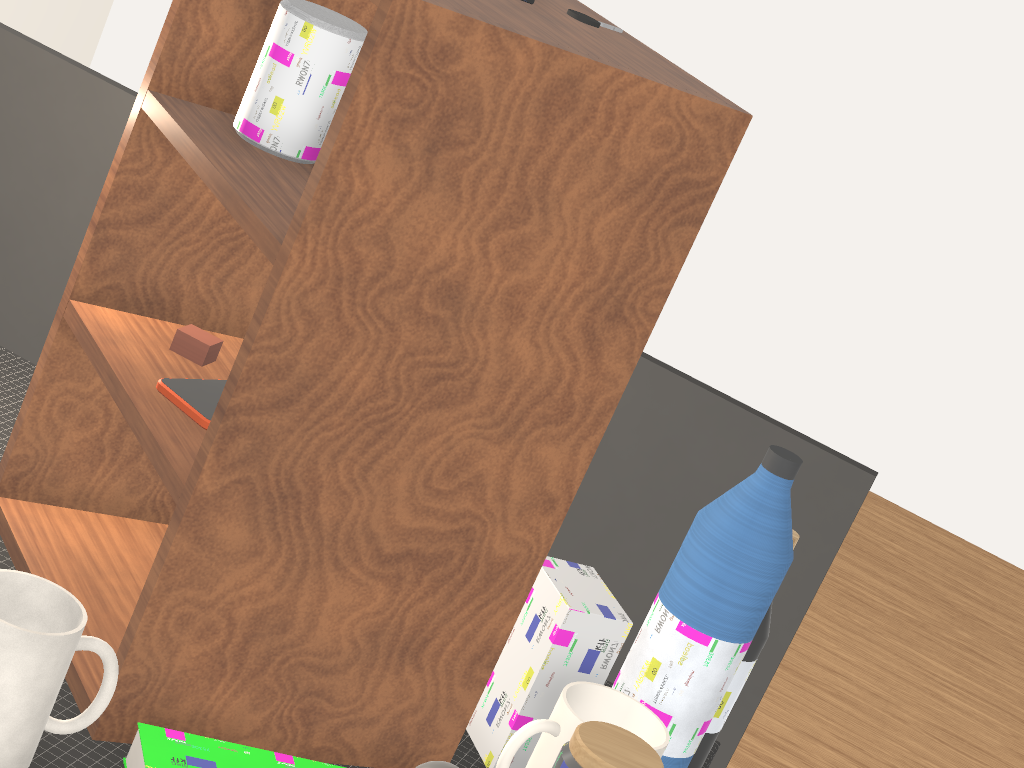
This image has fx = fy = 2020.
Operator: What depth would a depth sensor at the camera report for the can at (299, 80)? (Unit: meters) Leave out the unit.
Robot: 1.53
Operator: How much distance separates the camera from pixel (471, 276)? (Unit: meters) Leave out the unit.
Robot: 1.39
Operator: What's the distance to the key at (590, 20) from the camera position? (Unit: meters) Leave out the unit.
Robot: 1.53
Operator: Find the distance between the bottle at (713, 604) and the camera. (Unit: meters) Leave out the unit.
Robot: 1.65
